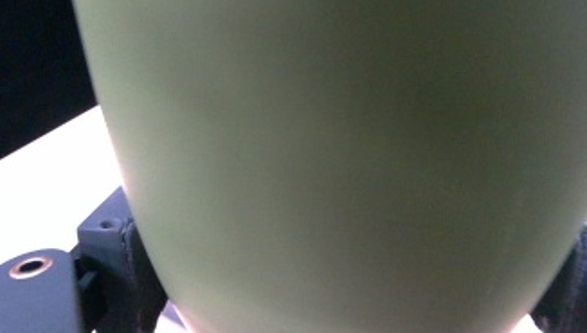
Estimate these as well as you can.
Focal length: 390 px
the surface at column 99, row 137 ↔ the surface at column 67, row 168 distance (centimetres): 6.5
excess range of the surface at column 99, row 137 relative to the surface at column 2, row 251 (centimetres): 14.3
the surface at column 568, row 321 z distance from camera (centimetres): 7.4
distance from the surface at column 568, row 321 to the surface at column 96, row 258 (centimetres): 8.9
the surface at column 13, row 204 distance from lens (centimetres): 42.6
viewer distance to the surface at column 96, row 258 (centimetres): 7.3
Euclidean distance the surface at column 13, row 204 to the surface at column 8, row 180 (centimetres): 4.5
estimated depth of the surface at column 8, row 180 (centimetres): 45.3
